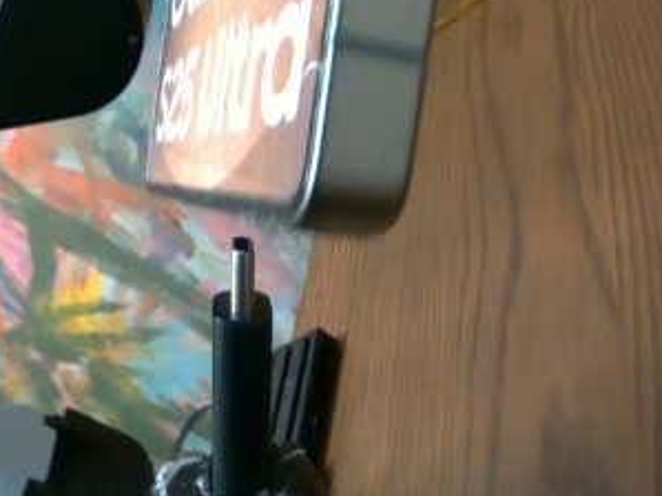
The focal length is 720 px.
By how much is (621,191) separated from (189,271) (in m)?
0.787

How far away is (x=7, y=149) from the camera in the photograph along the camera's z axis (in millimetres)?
972

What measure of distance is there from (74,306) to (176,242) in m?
0.288

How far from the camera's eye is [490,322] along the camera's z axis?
43.6 centimetres

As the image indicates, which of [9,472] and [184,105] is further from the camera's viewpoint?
[9,472]

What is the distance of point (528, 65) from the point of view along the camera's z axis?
575 millimetres

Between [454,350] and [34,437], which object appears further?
[454,350]

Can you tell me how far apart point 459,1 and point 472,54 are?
100mm

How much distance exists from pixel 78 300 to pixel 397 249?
812 mm

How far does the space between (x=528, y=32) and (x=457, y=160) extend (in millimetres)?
128

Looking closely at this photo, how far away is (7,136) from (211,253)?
34.0cm

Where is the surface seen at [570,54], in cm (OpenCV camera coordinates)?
(16.6, -13.8, 53.9)

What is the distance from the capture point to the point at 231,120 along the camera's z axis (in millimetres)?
75

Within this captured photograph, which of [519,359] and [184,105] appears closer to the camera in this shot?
[184,105]

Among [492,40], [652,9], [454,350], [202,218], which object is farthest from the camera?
[202,218]

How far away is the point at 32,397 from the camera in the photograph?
1.455m

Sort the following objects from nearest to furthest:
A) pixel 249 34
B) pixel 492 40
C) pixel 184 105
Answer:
pixel 249 34 → pixel 184 105 → pixel 492 40

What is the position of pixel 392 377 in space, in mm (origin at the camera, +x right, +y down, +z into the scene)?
(37, 82, 470)

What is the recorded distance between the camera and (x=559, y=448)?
0.349 m

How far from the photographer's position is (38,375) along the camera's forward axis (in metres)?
1.388

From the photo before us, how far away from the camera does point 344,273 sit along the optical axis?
1.962ft

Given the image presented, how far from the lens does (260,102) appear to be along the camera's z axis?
0.217 ft

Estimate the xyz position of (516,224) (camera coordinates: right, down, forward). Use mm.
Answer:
(113, -15, 470)
